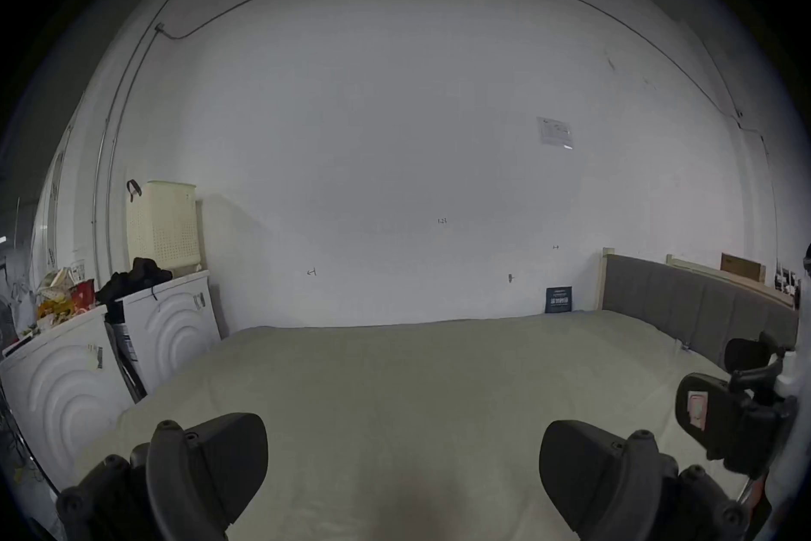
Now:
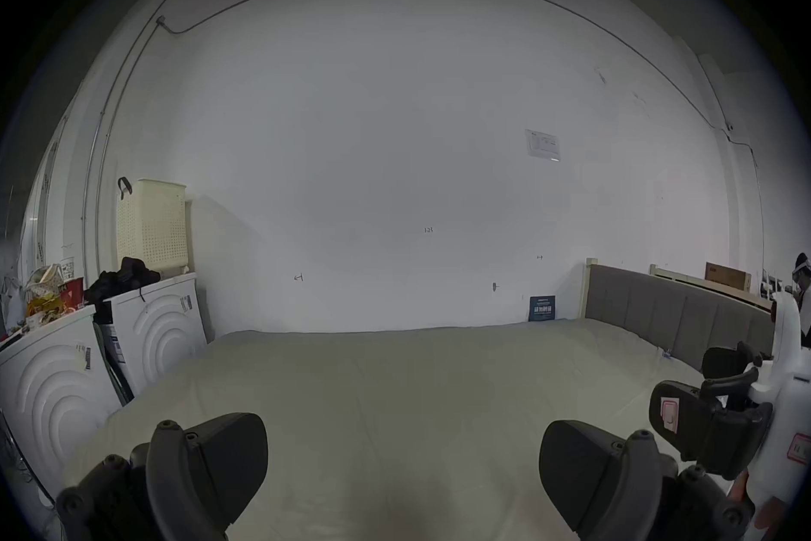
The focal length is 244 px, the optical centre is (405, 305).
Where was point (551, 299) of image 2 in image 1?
[568, 290]
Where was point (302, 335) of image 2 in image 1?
[315, 330]
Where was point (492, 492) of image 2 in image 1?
[507, 490]
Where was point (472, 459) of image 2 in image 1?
[486, 455]
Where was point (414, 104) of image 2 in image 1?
[422, 95]
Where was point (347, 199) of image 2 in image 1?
[358, 192]
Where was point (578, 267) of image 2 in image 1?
[595, 258]
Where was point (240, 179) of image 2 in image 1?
[250, 176]
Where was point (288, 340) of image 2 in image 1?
[301, 335]
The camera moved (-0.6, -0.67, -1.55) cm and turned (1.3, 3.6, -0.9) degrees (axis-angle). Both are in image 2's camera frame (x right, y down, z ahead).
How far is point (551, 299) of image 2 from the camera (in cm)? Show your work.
In image 1: (568, 290)
Lens distortion: too large to triangulate
Depth by eye ≈ 122.1 cm
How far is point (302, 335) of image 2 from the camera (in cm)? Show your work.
In image 1: (315, 330)
Lens distortion: small
Corrected for the turn = (315, 330) rotated by (-1.3, -3.6, 0.9) degrees = (296, 335)
Shift in x = 296 - 302 = -6 px, too small to triangulate
Depth by eye ≈ 108.2 cm
